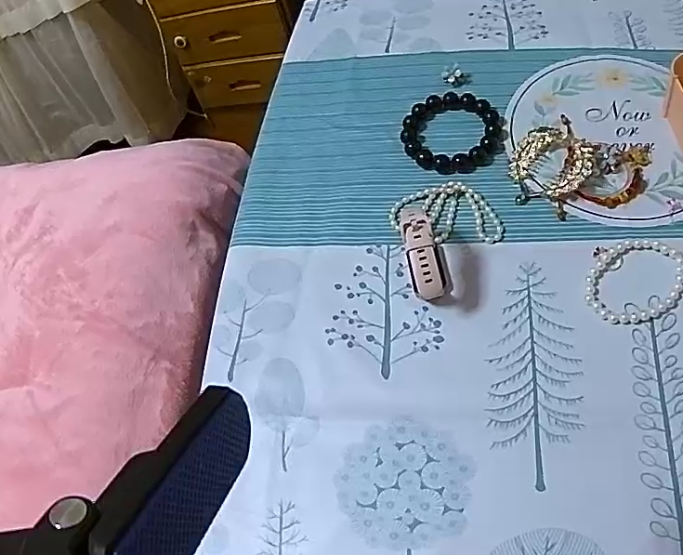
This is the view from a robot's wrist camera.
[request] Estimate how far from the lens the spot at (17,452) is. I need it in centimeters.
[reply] Close to 59.3 cm.
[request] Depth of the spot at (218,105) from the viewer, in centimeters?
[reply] Estimated at 149.2 cm.
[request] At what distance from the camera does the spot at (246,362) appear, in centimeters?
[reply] The camera is 42.3 cm from the spot at (246,362).
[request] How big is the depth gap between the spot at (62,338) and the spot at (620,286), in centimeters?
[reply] That's about 28.9 cm.
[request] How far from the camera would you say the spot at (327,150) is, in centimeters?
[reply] The camera is 50.9 cm from the spot at (327,150).
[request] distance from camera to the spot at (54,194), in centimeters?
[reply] That's 78.6 cm.
